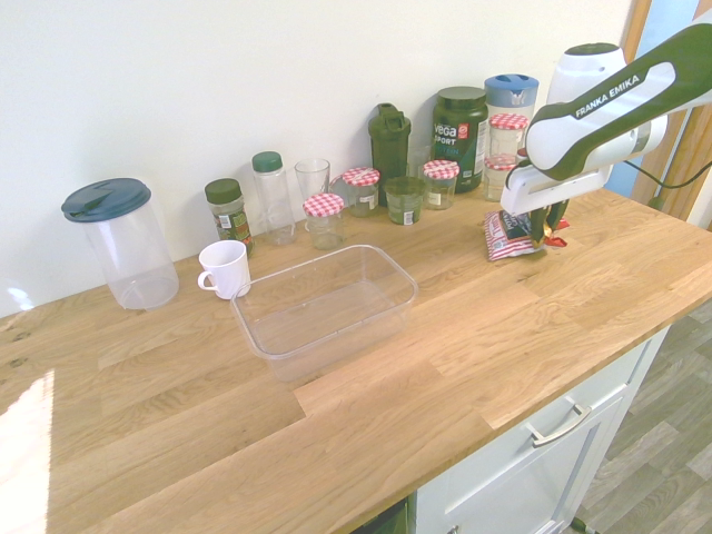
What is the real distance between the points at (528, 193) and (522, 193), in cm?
1.7
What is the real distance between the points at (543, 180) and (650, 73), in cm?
29.5
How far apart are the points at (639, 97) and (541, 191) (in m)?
0.295
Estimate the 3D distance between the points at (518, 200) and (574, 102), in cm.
22.9
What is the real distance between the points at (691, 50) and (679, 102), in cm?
4.6
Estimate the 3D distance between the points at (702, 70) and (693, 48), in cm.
2.1
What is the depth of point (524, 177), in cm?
70.1
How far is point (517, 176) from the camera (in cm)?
70.8
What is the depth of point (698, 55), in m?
0.385
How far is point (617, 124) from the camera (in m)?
0.467
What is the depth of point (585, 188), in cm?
76.0
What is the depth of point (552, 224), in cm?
82.3
